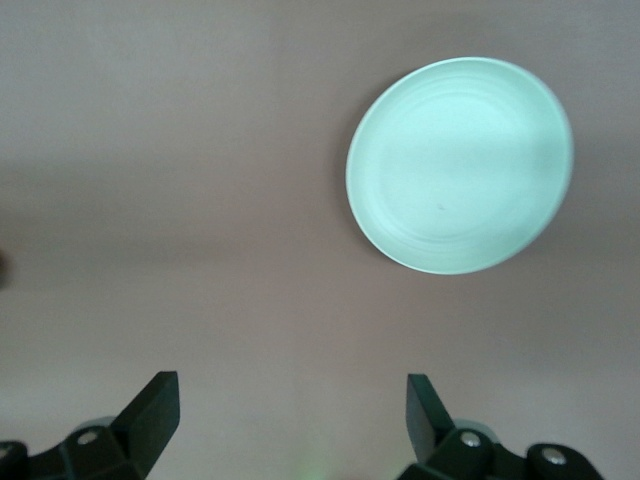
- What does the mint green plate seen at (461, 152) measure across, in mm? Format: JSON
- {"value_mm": 225}
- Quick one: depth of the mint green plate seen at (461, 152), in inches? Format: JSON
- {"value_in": 16.2}
